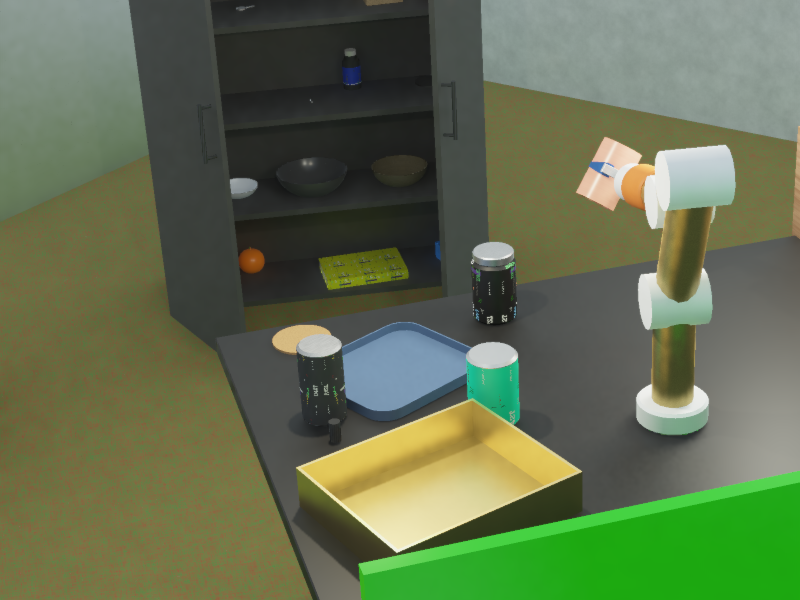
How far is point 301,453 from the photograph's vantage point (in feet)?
7.671

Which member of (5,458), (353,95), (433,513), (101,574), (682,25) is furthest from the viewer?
(682,25)

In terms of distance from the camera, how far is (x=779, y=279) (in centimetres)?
274.4

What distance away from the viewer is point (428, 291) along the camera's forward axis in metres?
4.552

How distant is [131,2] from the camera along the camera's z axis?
13.423 ft

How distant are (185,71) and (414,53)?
2.664 ft

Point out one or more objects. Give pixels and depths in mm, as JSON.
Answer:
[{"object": "jar", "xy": [494, 283], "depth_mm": 2613}, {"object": "cap", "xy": [335, 430], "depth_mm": 2349}]

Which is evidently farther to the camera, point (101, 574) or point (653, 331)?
point (101, 574)

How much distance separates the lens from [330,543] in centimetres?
213.7

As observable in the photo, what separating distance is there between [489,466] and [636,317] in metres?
0.499

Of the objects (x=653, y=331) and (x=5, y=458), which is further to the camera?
(x=5, y=458)

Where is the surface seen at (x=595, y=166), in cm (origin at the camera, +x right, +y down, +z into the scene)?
(30.7, -21.0, 258.3)

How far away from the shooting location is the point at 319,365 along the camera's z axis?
2.350 meters

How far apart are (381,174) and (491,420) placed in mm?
2244

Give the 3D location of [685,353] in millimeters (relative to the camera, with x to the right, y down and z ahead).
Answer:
(397, 74, 2290)

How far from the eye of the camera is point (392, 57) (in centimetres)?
451.6

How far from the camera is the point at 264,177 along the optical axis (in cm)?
462.4

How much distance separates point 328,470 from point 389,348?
41.6cm
